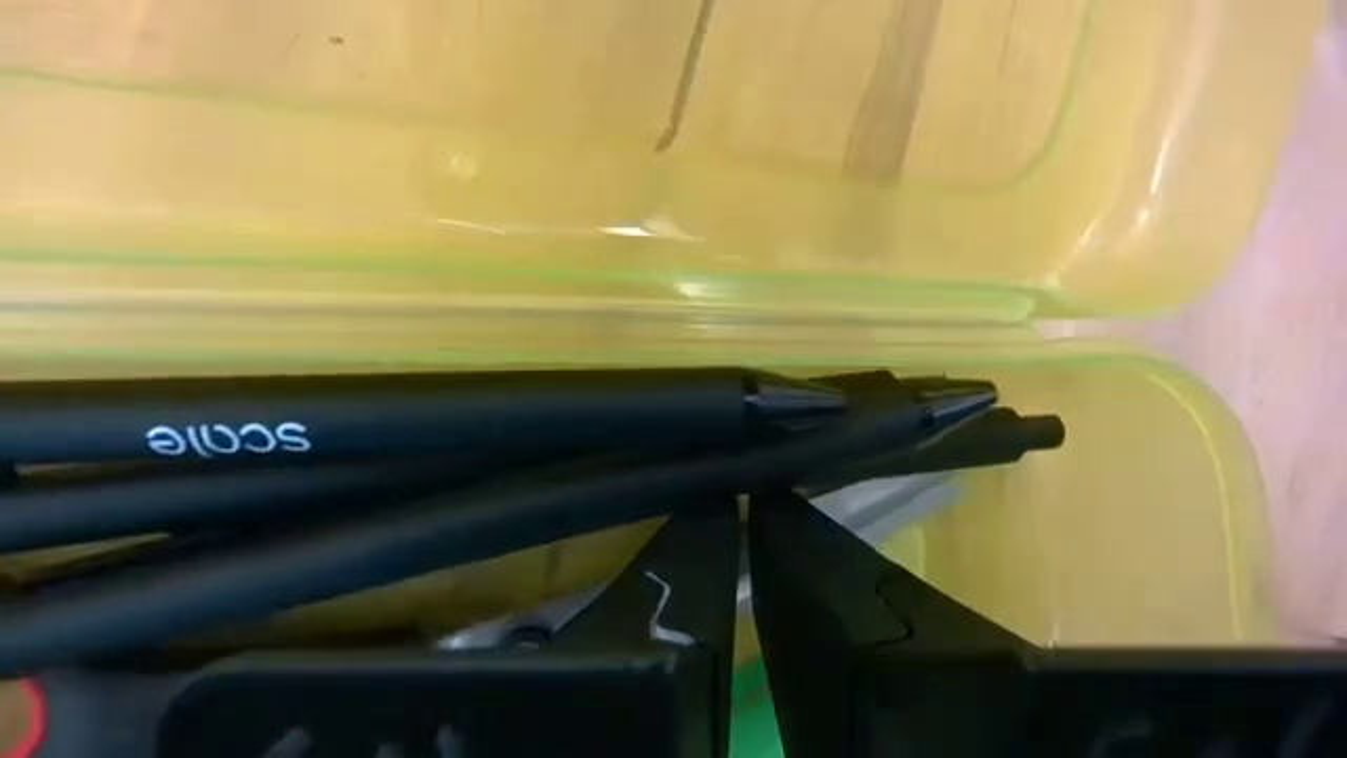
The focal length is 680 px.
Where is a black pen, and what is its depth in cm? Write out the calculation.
Location: (563, 411)
Opposite edges: (422, 373), (423, 450)
Span in pixels = sqrt((423 - 422)^2 + (450 - 373)^2) = 77 px
Real span: about 1.1 cm
Distance from the camera = focal length * real span / span in pixels = 680 * 1.1 / 77 = 9.7 cm
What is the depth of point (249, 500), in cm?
8.8
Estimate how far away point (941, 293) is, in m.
0.130
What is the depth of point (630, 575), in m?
0.071
